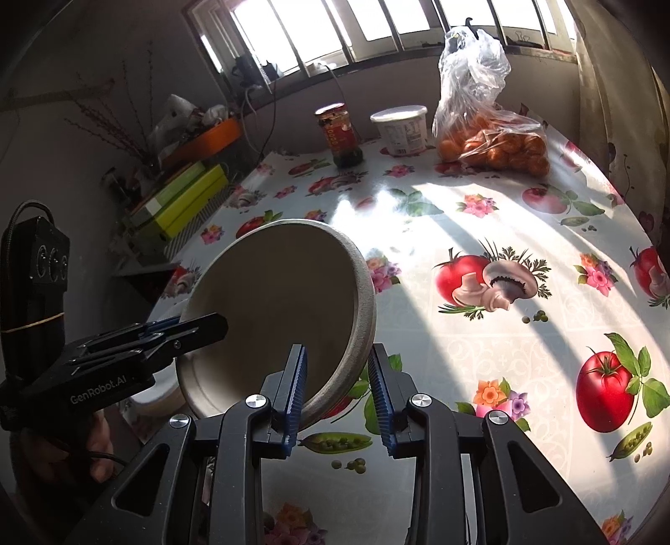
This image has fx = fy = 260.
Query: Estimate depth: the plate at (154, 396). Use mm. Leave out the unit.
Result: 217
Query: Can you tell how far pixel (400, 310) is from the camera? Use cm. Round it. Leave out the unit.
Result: 23
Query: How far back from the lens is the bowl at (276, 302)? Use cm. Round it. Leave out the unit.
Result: 18
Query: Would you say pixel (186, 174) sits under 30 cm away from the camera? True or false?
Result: False.
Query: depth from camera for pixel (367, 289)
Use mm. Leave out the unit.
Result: 116
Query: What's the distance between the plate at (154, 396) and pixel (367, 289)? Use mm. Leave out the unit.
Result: 268
